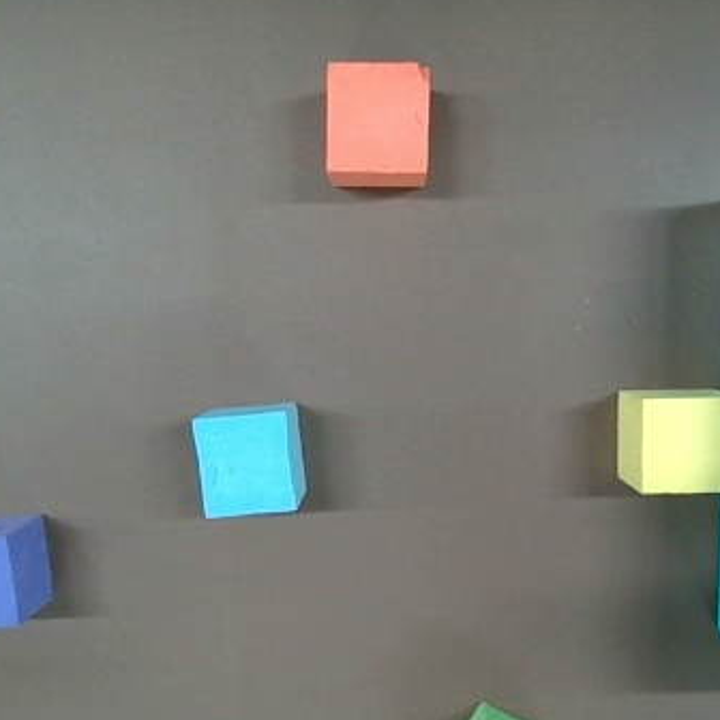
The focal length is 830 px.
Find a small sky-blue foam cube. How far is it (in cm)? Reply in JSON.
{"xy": [251, 472], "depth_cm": 51.1}
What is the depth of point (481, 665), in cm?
58.7
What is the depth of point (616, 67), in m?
0.525
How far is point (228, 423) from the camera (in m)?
0.507
